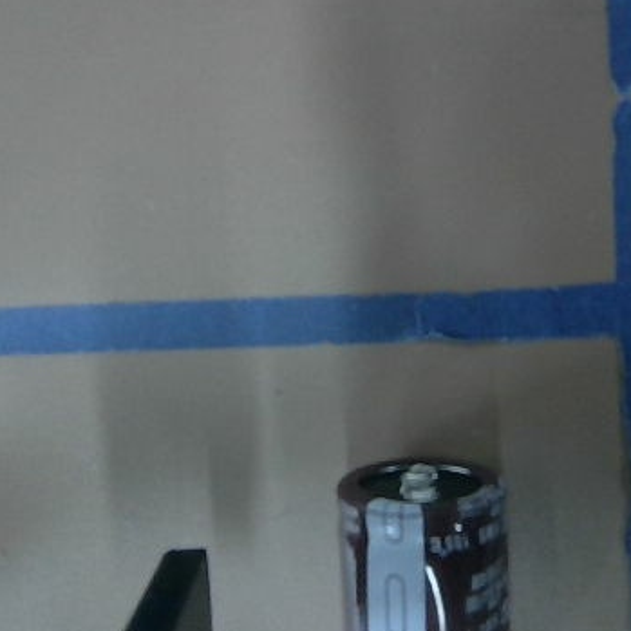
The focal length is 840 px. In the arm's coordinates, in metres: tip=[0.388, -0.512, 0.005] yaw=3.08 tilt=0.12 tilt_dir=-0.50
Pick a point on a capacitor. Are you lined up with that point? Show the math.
Capacitor: pixel (422, 583)
Going straight down, the gripper lands at: (440, 570)
Error right in the picture ≈ -0.003 m
Error up in the picture ≈ 0.009 m
Picture right, in the arm's axes = (cos(yaw), sin(yaw)) = (cos(3.08), sin(3.08)) = (-0.998, 0.062)
Picture up, in the arm's axes = (-sin(yaw), cos(yaw)) = (-0.062, -0.998)
Move = error right * picture right + error up * picture up = -0.003 * (-0.998, 0.062) + 0.009 * (-0.062, -0.998) = (0.002, -0.009) m
New position = tip + move = (0.388, -0.512) + (0.002, -0.009) = (0.390, -0.521) m
Length of the move = sqrt(0.002^2 + (-0.009)^2) = 0.009 m
Lined up (within 0.02 m)? 0.009 < 0.02, so yes
